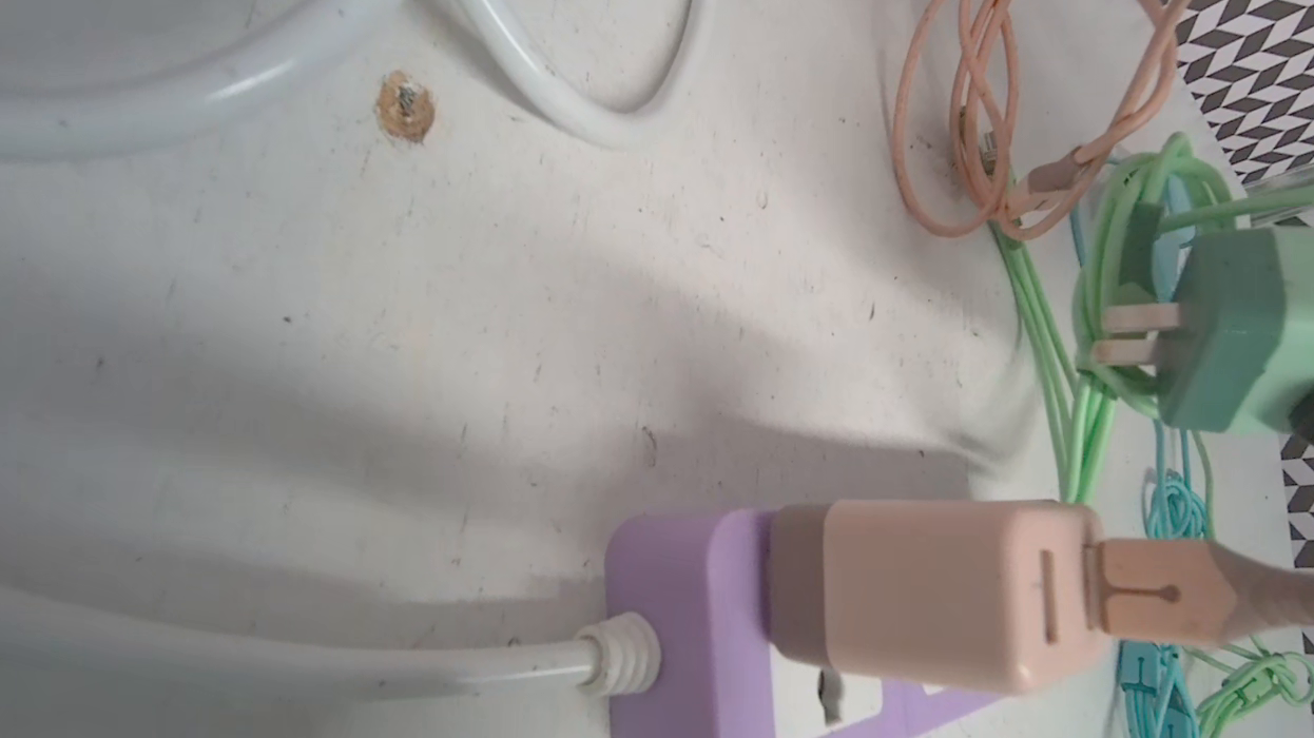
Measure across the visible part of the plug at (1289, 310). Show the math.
Actual size ≈ 3.7 cm
Endpoints: (1289, 227), (1291, 410)
Size in pixels = √((1291 - 1289)² + (410 - 227)²) = 183 px
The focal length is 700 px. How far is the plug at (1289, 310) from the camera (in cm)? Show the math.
Depth = focal length · actual size / size in pixels = 700 · 3.7 / 183 = 14.2 cm
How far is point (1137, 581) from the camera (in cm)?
11.2
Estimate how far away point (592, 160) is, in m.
0.156
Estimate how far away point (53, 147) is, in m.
0.077
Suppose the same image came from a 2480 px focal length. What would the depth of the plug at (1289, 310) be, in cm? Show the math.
Depth = focal length · actual size / size in pixels = 2480 · 3.7 / 183 = 50.1 cm
